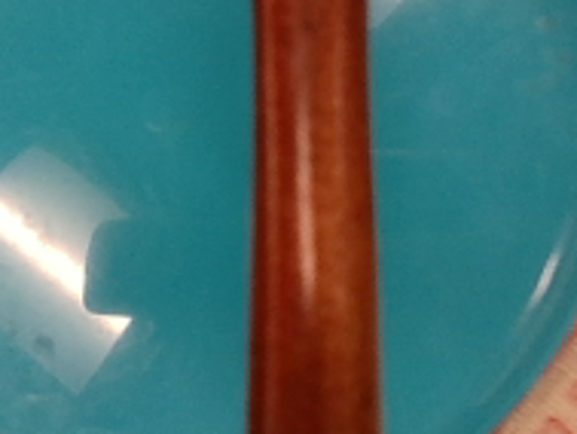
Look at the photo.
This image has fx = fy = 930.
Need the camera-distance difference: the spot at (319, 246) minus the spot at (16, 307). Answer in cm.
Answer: Around -10.4 cm, I think.
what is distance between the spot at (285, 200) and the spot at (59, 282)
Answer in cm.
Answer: ~11.3 cm
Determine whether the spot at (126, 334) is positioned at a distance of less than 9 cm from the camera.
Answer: No
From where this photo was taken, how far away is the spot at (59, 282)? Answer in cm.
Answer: It's 18.6 cm away.
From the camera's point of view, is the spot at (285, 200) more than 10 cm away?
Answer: No
